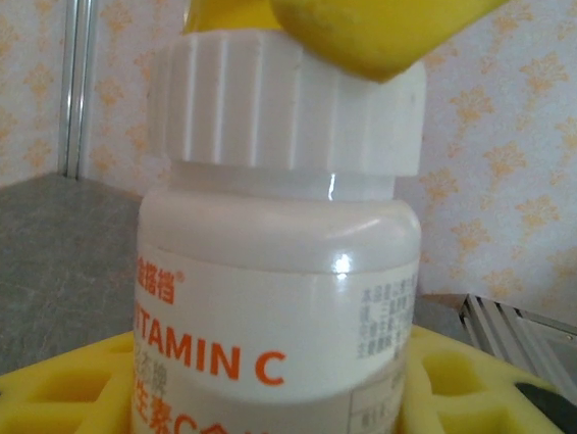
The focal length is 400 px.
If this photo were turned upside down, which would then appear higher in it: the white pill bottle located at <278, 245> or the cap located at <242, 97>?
the white pill bottle
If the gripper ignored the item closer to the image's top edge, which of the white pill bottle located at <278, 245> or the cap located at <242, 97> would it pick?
the white pill bottle
